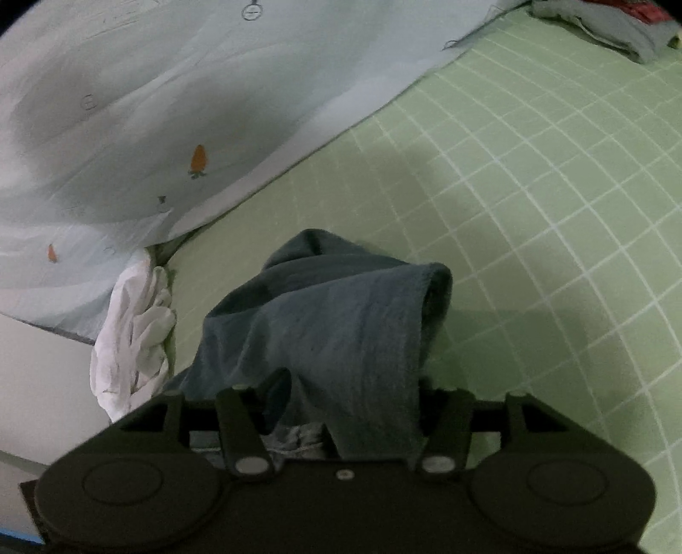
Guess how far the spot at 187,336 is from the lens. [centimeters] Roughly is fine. Roughly 44 centimeters.
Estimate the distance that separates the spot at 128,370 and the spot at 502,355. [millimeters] 528 millimeters
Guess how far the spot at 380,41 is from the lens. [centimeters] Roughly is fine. It's about 30 centimeters away.
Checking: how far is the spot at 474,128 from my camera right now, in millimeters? Close to 268 millimeters.
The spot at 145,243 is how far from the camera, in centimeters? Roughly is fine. Around 52 centimeters.
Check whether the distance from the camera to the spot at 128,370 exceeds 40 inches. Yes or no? No.
